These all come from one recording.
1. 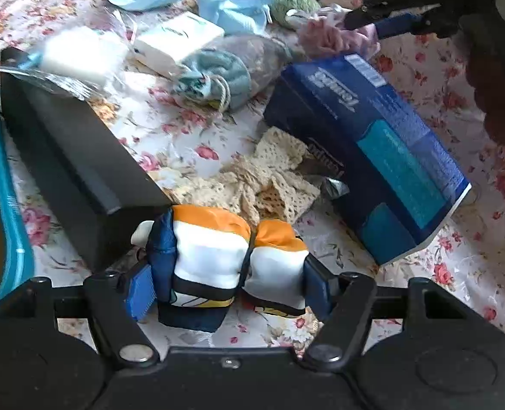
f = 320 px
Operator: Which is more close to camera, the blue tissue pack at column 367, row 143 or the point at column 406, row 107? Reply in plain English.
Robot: Looks like the blue tissue pack at column 367, row 143.
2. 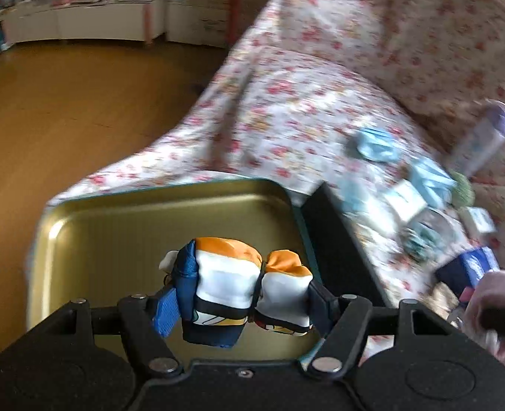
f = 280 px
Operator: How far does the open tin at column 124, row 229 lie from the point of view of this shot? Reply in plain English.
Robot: Its depth is about 30.2 cm.
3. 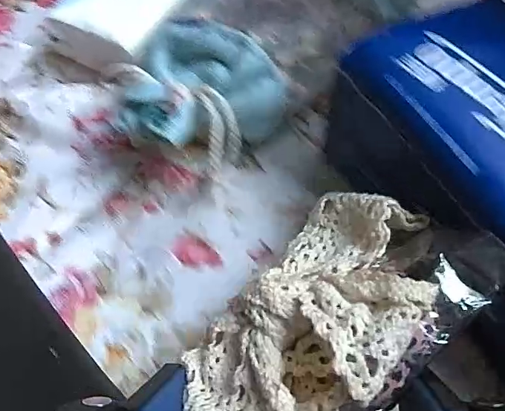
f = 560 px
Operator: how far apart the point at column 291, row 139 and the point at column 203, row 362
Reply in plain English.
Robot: approx 11.0 cm
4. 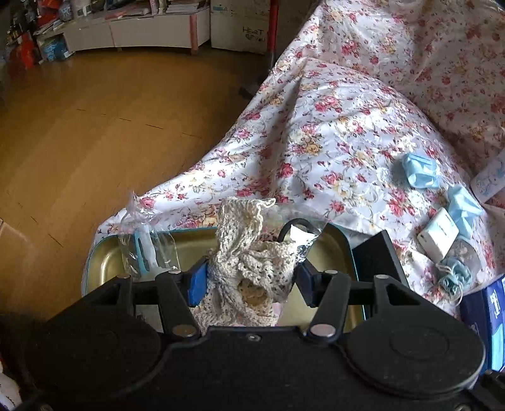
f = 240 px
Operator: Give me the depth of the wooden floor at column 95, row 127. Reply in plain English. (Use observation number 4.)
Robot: Estimated at 89.2 cm.
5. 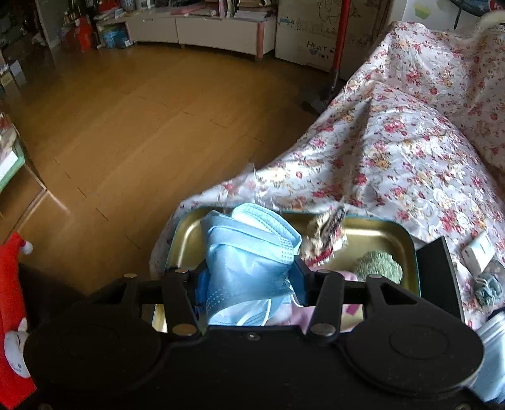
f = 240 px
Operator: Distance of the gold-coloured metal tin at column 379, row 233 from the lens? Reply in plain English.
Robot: Roughly 28.5 cm from the viewpoint.
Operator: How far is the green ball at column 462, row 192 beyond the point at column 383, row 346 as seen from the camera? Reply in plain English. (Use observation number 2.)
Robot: The green ball at column 462, row 192 is 12.4 cm farther back.
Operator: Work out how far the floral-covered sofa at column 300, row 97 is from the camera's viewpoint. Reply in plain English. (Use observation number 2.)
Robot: Approximately 49.4 cm.
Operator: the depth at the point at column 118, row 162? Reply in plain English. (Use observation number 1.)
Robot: Roughly 17.7 cm from the viewpoint.
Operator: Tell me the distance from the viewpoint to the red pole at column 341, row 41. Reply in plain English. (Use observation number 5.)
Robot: About 77.0 cm from the camera.
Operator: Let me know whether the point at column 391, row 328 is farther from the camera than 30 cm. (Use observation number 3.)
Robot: Nope.
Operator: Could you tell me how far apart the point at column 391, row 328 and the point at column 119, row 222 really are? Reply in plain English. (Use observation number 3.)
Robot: Estimated: 12.0 cm.
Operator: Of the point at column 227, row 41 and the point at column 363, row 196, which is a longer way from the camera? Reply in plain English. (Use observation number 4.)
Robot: The point at column 227, row 41 sits farther back.
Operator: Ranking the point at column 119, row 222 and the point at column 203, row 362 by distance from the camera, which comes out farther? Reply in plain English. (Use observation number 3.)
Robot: The farther one is the point at column 119, row 222.
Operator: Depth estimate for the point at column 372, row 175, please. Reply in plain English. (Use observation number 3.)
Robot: It's about 18.7 cm away.
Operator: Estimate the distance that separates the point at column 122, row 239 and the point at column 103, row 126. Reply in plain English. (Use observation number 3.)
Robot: ~4.9 cm
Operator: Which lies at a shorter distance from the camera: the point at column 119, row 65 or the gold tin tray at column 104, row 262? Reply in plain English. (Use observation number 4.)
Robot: That would be the gold tin tray at column 104, row 262.
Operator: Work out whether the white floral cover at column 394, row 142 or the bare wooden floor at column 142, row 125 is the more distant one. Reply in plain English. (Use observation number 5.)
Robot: The bare wooden floor is more distant.
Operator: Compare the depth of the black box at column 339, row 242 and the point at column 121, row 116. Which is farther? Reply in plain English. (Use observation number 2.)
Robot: The point at column 121, row 116.
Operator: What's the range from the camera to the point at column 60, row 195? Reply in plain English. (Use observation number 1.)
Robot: Depth: 16.0 cm.
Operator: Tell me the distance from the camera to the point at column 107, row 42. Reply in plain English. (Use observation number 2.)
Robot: That's 133.1 cm.
